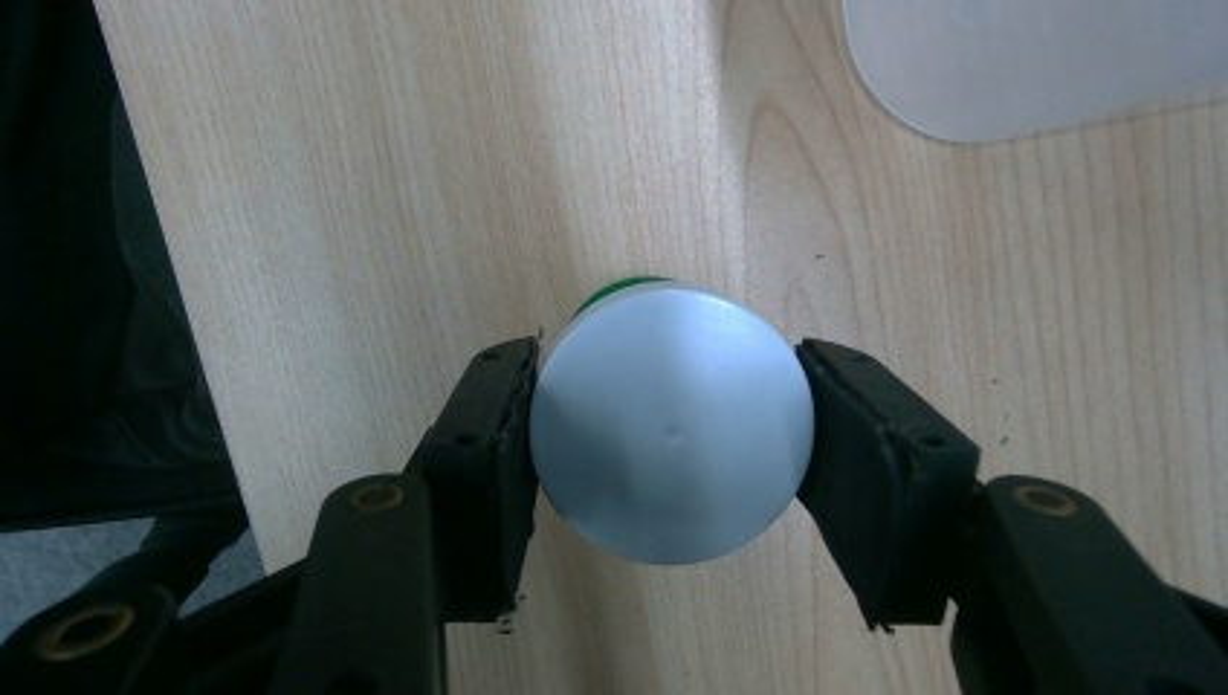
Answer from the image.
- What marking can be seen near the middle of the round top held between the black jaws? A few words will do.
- A small dimple-like mark
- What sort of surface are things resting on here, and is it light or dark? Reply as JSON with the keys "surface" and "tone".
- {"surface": "wood-grain tabletop", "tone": "light"}
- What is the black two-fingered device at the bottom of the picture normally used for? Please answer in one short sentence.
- It is used for gripping and picking up objects.
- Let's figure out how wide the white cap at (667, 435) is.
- 0.039m.
